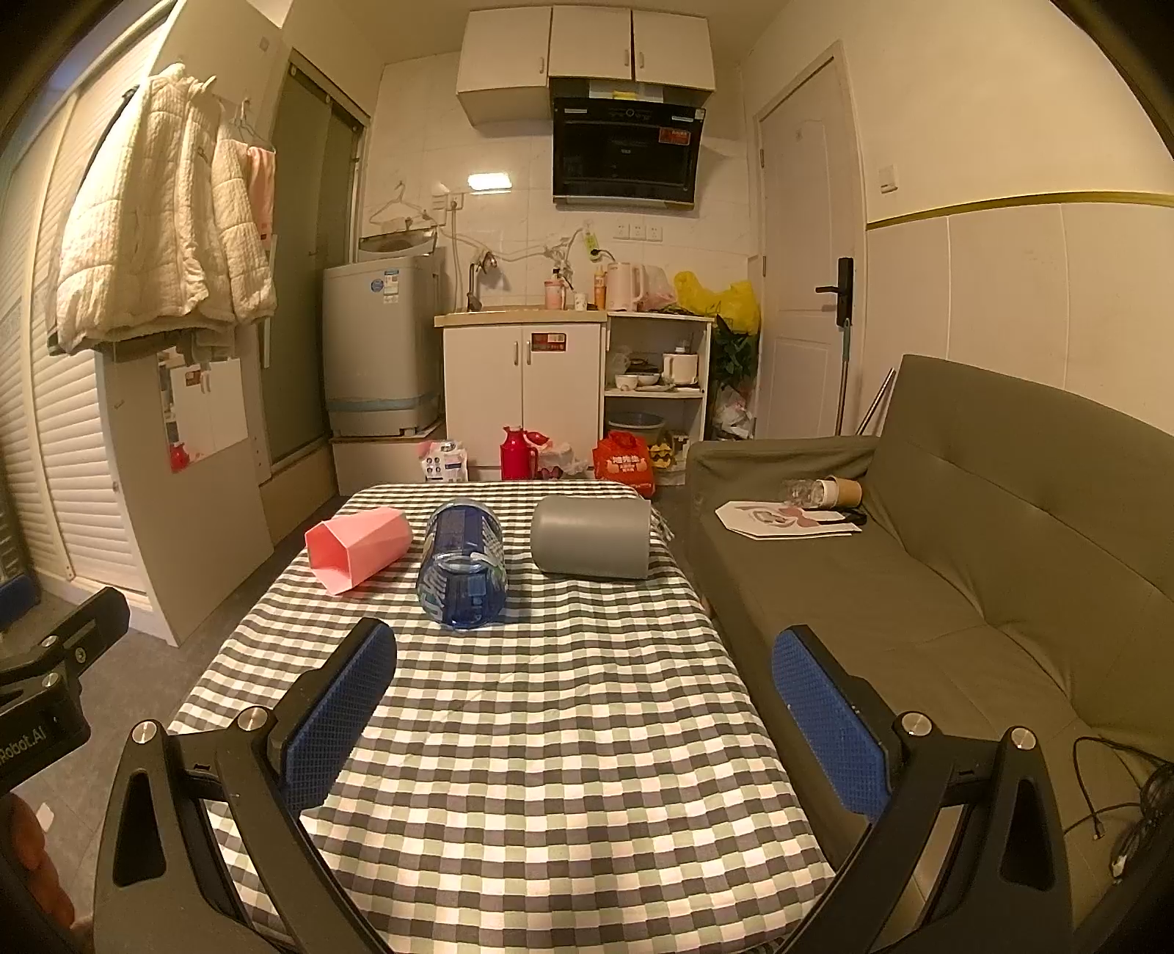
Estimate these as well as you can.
Placing a thin print of this photo face down on a lightbox and looking down through the paper, which side would the pink cup at (359, 537) appear on: right or left?
=> Right
If one arm comes in from the left edge of the photo and another from the right, which arm is farther from the pink cup at (359, 537), right or left?
=> Right
